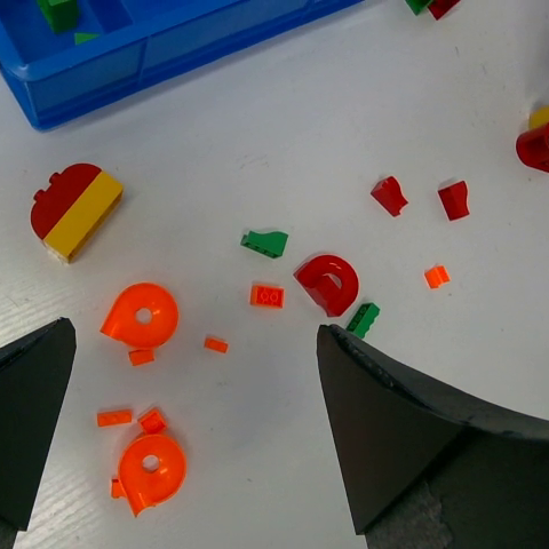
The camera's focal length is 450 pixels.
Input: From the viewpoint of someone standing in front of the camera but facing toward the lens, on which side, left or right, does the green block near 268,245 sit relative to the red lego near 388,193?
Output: right
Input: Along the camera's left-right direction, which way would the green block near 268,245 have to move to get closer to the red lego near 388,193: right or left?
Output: right
